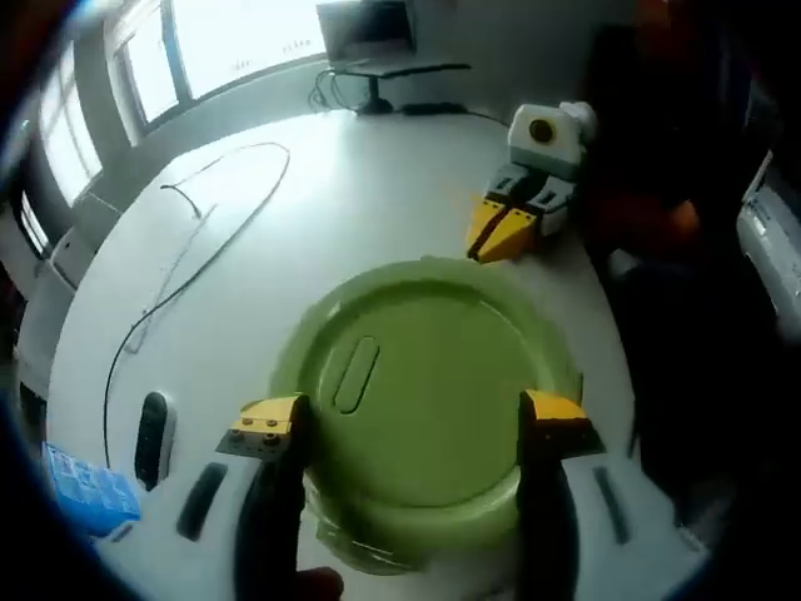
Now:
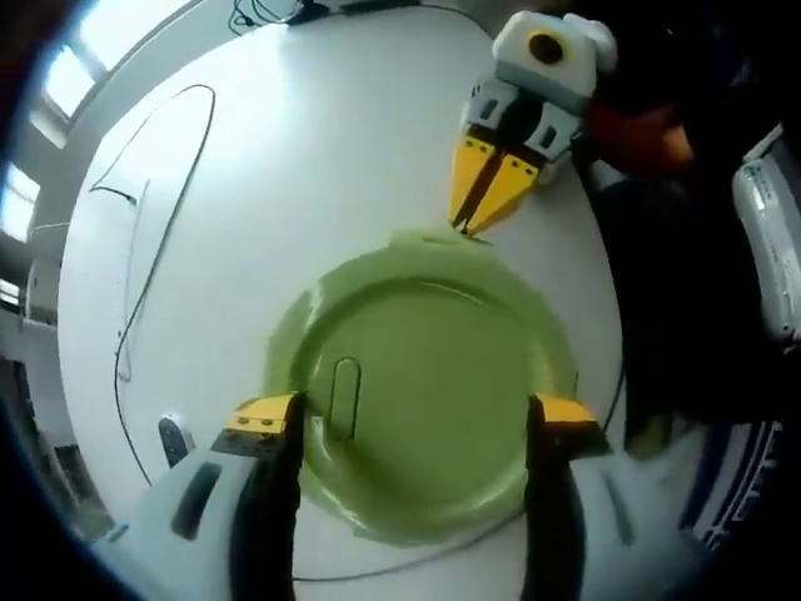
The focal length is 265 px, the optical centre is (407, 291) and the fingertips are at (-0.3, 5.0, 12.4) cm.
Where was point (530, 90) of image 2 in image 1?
[535, 168]
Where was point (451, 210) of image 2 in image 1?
[467, 246]
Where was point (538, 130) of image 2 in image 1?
[540, 194]
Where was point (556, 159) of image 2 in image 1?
[552, 211]
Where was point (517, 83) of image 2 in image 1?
[525, 163]
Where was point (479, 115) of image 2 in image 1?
[496, 187]
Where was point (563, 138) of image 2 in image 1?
[560, 198]
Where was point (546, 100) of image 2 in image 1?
[548, 175]
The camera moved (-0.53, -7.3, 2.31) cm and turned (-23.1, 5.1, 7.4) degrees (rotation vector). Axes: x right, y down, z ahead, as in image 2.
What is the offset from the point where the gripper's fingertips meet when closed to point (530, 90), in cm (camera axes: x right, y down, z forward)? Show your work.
Match in image 1: (535, 168)
Lens distortion: too large to triangulate
Depth ≈ 13.2 cm
Right of the camera ≈ 8.7 cm
Down from the camera ≈ -14.2 cm
From the fingertips = (right, down, depth) - fingertips = (8.7, -14.2, 13.2) - (-0.3, 5.0, 12.4) = (9.0, -19.2, 0.8) cm
Would the fingertips close on that exact spot? no
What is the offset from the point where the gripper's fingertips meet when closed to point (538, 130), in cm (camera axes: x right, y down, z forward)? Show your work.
Match in image 1: (540, 194)
Lens distortion: too large to triangulate
Depth ≈ 13.2 cm
Right of the camera ≈ 8.4 cm
Down from the camera ≈ -10.3 cm
From the fingertips = (right, down, depth) - fingertips = (8.4, -10.3, 13.2) - (-0.3, 5.0, 12.4) = (8.7, -15.3, 0.8) cm
Would the fingertips close on that exact spot? no
